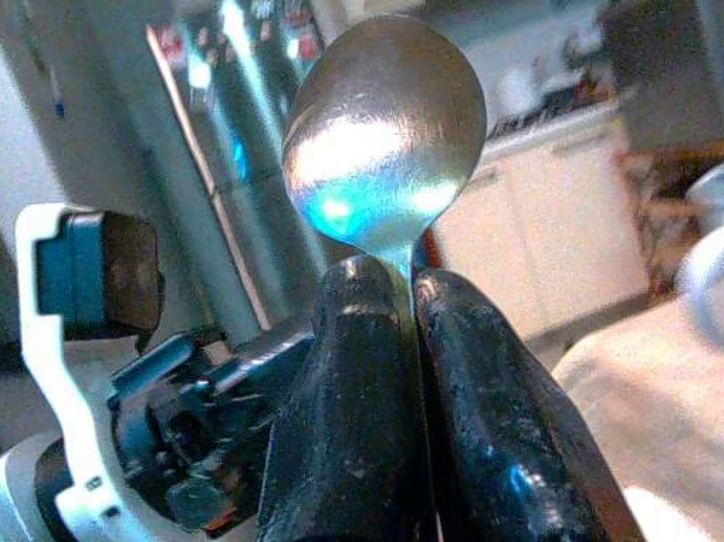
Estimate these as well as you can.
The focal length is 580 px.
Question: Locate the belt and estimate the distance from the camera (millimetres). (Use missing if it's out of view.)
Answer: missing

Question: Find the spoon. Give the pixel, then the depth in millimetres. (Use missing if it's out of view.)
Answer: x=385, y=136, 116 millimeters

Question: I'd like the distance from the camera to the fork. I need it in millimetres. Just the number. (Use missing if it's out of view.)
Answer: missing

